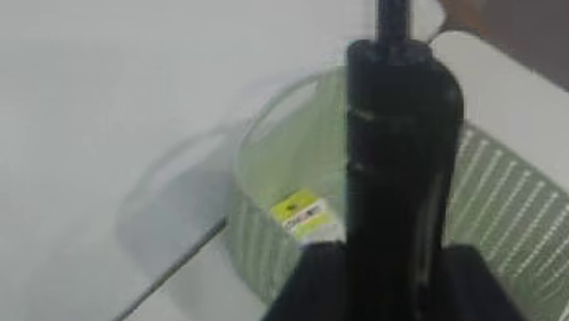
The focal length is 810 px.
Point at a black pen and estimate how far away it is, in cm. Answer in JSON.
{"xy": [398, 153], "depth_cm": 10.4}
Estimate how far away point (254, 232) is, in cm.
45.7
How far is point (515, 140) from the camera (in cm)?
67.3
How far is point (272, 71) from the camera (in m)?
0.660
